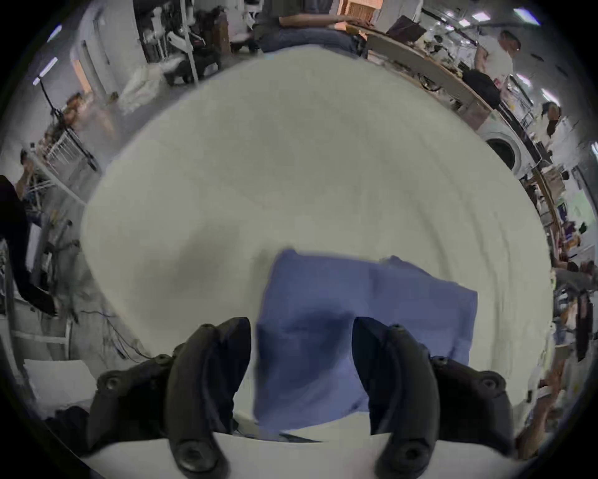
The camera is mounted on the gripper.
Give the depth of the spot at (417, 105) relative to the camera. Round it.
About 35 centimetres.

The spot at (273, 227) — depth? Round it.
About 18 centimetres.

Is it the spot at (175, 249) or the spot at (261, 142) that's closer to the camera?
The spot at (175, 249).

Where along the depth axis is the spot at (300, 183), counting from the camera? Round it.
About 19 centimetres.

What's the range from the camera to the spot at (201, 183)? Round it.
About 18 centimetres.

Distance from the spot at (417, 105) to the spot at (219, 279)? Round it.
About 65 centimetres.

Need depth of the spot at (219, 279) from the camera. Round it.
About 15 centimetres.

